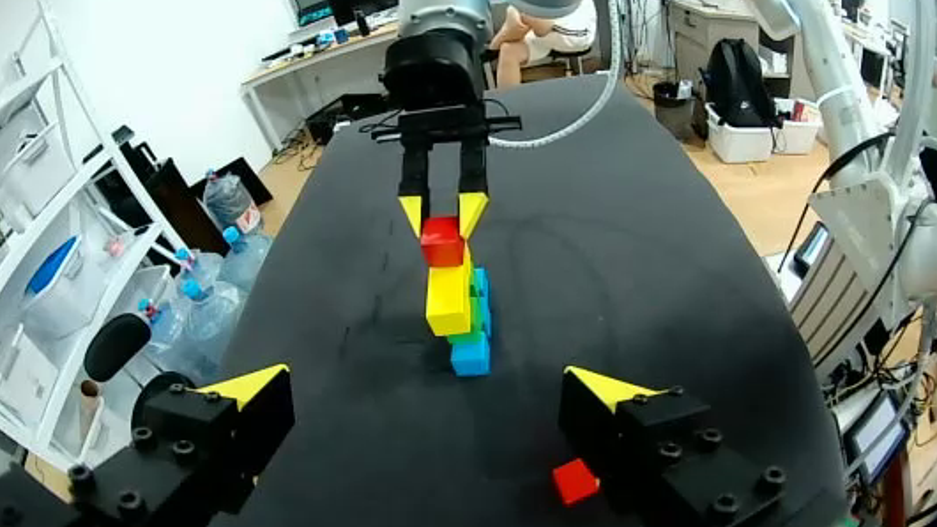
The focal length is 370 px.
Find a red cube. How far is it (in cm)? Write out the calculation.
Position in the image: (444, 246)
Edges: (442, 216), (442, 266)
Apparent size = 266 − 216 = 50 px
Physical size ≈ 4.1 cm
Distance from the camera = focal length × physical size ÷ apparent size = 370 × 4.1 ÷ 50 = 30.3 cm
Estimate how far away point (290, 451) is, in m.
0.311
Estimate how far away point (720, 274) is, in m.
0.311
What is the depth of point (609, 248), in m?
0.393
